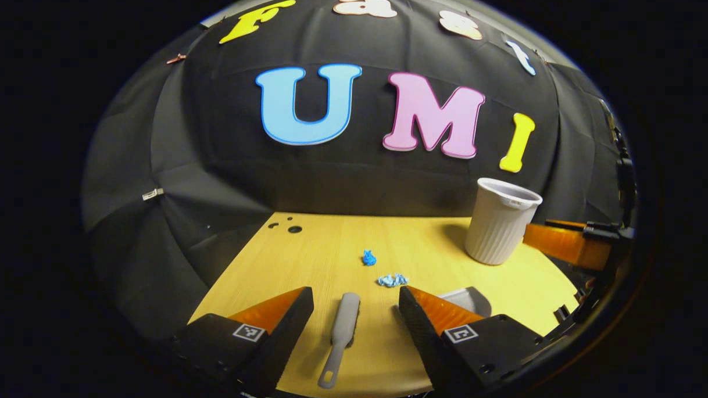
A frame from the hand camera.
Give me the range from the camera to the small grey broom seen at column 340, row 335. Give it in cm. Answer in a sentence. The range from the camera to the small grey broom seen at column 340, row 335 is 23 centimetres.
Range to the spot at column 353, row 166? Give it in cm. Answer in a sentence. The z-distance from the camera to the spot at column 353, row 166 is 63 centimetres.
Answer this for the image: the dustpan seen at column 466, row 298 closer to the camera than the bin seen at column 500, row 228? Yep.
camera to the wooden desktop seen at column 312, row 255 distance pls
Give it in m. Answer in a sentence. The depth of the wooden desktop seen at column 312, row 255 is 0.51 metres.
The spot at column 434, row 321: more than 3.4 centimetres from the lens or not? Yep.
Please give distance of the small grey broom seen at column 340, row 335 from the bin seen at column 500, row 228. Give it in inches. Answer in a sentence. The distance from the small grey broom seen at column 340, row 335 to the bin seen at column 500, row 228 is 19 inches.
